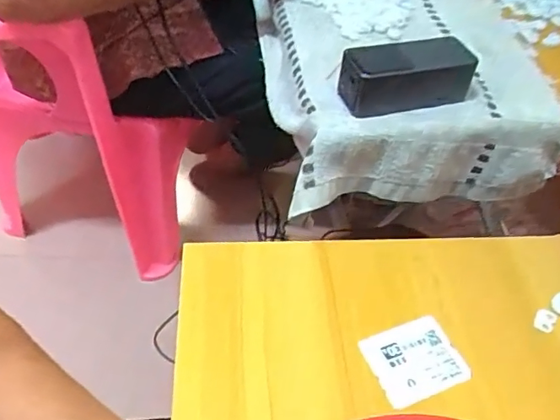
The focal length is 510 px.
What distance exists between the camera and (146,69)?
70.0cm

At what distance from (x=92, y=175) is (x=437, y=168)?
3.017ft

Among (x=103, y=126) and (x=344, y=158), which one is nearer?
(x=344, y=158)

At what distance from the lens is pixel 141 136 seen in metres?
0.808

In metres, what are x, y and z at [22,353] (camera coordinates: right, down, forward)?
(-0.118, 0.066, 0.234)

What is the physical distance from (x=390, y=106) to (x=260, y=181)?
2.183ft

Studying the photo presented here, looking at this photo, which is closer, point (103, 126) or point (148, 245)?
point (103, 126)

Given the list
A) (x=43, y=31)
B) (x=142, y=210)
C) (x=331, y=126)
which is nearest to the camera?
(x=331, y=126)

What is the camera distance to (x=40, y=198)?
127.1cm

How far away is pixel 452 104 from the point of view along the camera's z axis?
509mm

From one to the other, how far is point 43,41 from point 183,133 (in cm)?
24.3

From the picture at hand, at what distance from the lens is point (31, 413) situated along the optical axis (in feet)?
0.661

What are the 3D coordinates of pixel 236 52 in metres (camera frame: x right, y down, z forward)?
(-0.060, -0.218, 0.710)

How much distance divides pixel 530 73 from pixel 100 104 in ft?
1.823

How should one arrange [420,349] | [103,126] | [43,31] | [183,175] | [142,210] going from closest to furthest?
1. [420,349]
2. [43,31]
3. [103,126]
4. [142,210]
5. [183,175]

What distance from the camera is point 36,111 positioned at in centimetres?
80.0

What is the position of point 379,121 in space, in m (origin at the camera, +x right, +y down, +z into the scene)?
(0.096, -0.086, 0.498)

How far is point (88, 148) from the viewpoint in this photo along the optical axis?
115.5cm

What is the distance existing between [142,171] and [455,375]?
662 millimetres

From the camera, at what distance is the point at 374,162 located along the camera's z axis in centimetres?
50.2

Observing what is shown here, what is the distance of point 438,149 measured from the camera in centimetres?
49.7

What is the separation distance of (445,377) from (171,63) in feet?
1.806
